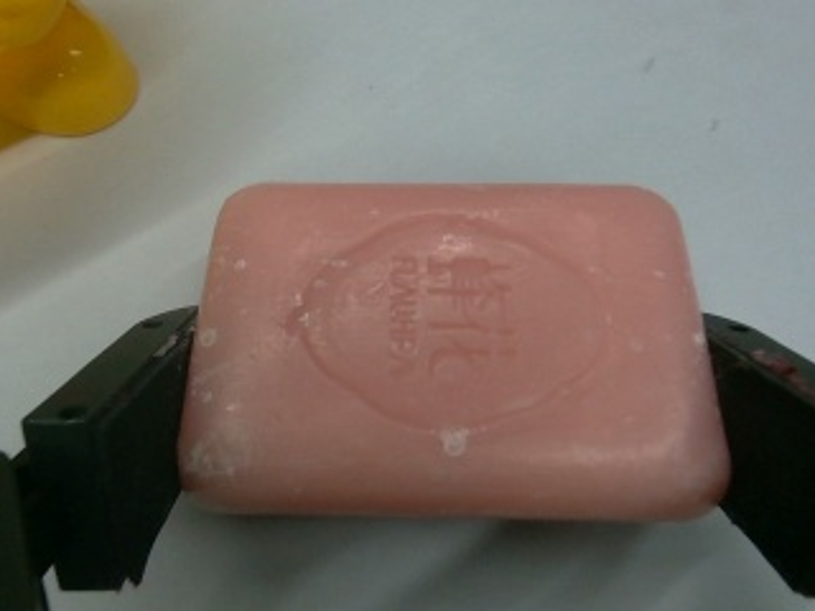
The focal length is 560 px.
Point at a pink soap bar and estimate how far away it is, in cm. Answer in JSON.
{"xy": [452, 360], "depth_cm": 7.2}
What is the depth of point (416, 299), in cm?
7.5
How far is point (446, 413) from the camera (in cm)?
7.0
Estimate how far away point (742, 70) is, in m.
0.14
